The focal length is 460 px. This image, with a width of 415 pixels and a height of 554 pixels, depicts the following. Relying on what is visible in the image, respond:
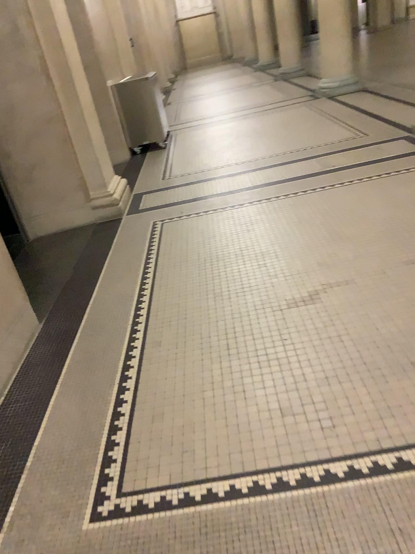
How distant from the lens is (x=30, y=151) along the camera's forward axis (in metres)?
4.01

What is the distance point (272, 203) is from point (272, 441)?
2568 mm

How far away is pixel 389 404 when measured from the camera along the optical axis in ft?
5.60

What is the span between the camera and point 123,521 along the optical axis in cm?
150

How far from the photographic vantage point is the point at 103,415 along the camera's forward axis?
1965 mm

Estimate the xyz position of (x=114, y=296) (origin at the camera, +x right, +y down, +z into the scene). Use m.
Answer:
(-0.59, 0.16, 2.94)

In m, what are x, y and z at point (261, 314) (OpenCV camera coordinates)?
(0.29, 0.23, 2.43)

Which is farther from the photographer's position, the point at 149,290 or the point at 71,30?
the point at 71,30

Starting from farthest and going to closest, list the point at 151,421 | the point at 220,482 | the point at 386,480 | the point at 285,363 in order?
1. the point at 285,363
2. the point at 151,421
3. the point at 220,482
4. the point at 386,480

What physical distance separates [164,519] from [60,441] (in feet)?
2.03

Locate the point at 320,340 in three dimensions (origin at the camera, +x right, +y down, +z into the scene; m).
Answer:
(0.53, 0.32, 2.14)

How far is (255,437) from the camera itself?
1694mm

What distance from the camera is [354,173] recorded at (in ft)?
13.7

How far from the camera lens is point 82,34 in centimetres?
424

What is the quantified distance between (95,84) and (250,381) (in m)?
3.98

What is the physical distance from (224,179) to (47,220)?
1.83 meters

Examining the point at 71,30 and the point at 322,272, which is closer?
the point at 322,272

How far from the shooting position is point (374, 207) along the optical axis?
11.1 feet

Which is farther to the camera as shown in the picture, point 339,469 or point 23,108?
point 23,108

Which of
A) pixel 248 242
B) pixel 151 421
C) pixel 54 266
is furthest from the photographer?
pixel 54 266

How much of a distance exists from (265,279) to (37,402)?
1.42 m

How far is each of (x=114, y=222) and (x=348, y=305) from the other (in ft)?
8.60

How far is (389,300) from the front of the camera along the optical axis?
2.29m
